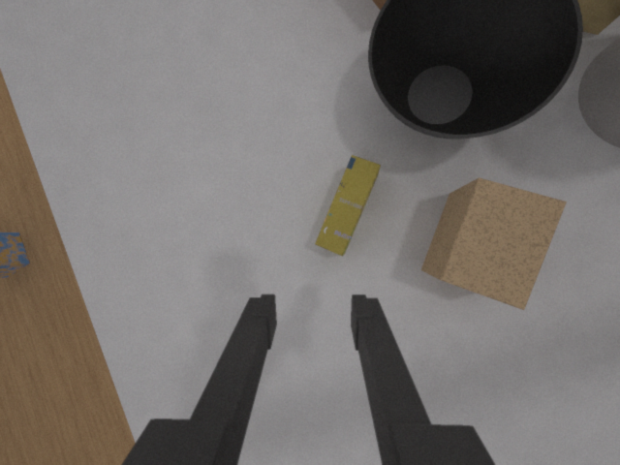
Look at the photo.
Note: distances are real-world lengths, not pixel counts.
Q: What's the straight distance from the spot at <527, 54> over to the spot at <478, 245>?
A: ~15 cm.
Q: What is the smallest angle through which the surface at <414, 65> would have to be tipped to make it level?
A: ~55°.
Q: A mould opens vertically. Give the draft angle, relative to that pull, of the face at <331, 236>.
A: ~90°.
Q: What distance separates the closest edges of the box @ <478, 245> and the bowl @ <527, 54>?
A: ~3 cm.
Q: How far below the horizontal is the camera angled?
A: ~78°.
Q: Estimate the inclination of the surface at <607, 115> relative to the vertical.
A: ~3°.
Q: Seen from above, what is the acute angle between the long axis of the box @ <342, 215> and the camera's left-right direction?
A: ~67°.
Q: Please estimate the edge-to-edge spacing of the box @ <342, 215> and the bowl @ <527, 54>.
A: ~3 cm.
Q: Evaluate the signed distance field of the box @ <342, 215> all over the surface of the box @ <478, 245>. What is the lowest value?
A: ~7 cm.
